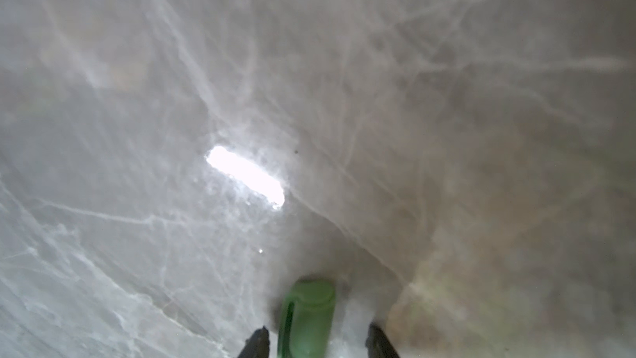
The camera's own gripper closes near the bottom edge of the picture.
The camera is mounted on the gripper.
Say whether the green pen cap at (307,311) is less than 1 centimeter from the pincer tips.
no
